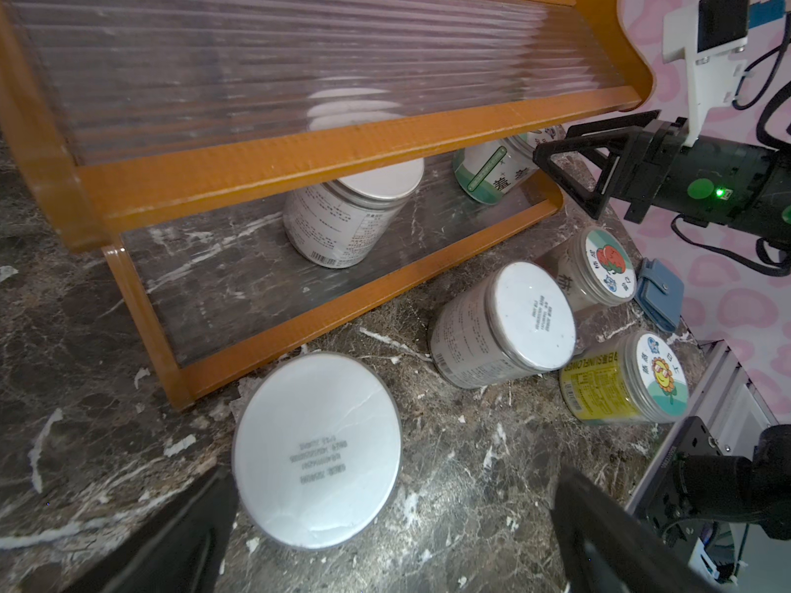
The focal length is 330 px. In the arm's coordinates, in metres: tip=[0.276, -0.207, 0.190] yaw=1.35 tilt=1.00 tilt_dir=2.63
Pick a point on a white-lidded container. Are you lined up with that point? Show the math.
White-lidded container: at (315, 447)
Going straight down, the gripper lands at: (326, 479)
Error right in the image: about -0.007 m
Error up in the image: about 0.013 m
Image right, in the arm's axes = (cos(yaw), sin(yaw)) = (cos(1.35), sin(1.35)) = (0.219, 0.976)
Image up, in the arm's axes = (-sin(yaw), cos(yaw)) = (-0.976, 0.219)
Move = error right * image right + error up * image up = -0.007 * (0.219, 0.976) + 0.013 * (-0.976, 0.219) = (-0.014, -0.004) m
Goal = tip + move = (0.276, -0.207) + (-0.014, -0.004) = (0.262, -0.211) m
Length of the move = sqrt((-0.014)^2 + (-0.004)^2) = 0.015 m
Lined up (within 0.02 m)? 0.015 < 0.02, so yes
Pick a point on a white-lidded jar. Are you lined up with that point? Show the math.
White-lidded jar: at (503, 332)
Going straight down, the gripper lands at: (326, 479)
Error right in the image: about 0.123 m
Error up in the image: about 0.089 m
Image right, in the arm's axes = (cos(yaw), sin(yaw)) = (cos(1.35), sin(1.35)) = (0.219, 0.976)
Image up, in the arm's axes = (-sin(yaw), cos(yaw)) = (-0.976, 0.219)
Move = error right * image right + error up * image up = 0.123 * (0.219, 0.976) + 0.089 * (-0.976, 0.219) = (-0.060, 0.140) m
Goal = tip + move = (0.276, -0.207) + (-0.060, 0.140) = (0.216, -0.067) m
Length of the move = sqrt((-0.060)^2 + 0.140^2) = 0.152 m
Lined up (within 0.02 m)? 0.152 >= 0.02, so no
